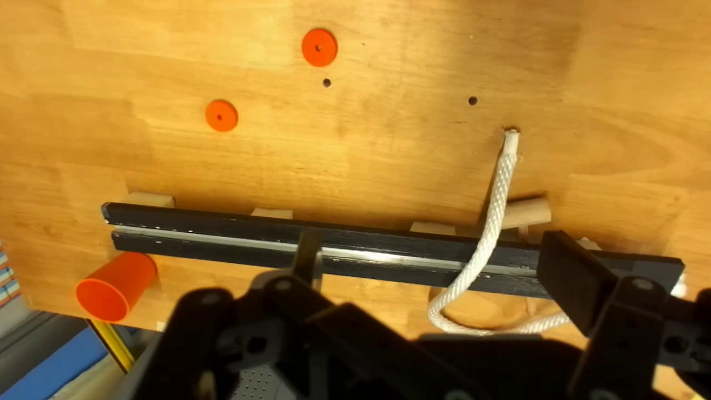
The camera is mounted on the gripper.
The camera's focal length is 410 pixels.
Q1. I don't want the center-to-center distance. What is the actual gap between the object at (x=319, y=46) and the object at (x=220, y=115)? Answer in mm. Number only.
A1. 109

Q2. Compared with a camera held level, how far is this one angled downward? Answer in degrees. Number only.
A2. 61

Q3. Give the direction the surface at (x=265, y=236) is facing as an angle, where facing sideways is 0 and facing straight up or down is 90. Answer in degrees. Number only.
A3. 86

